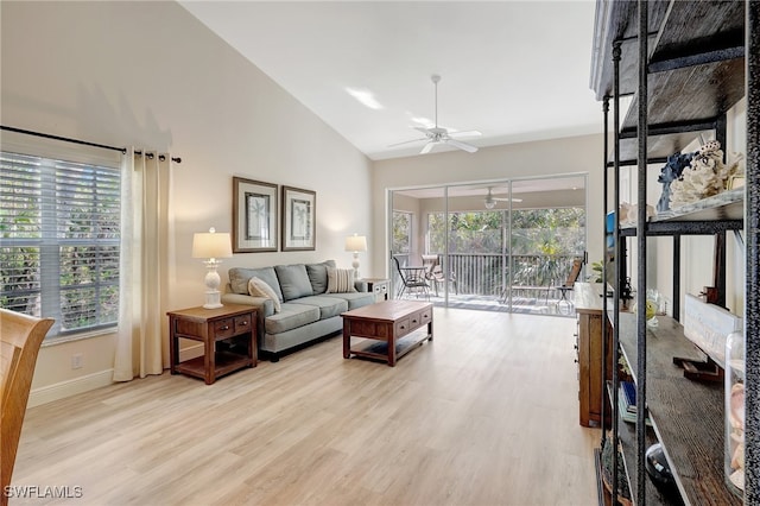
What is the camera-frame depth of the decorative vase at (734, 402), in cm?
75.8
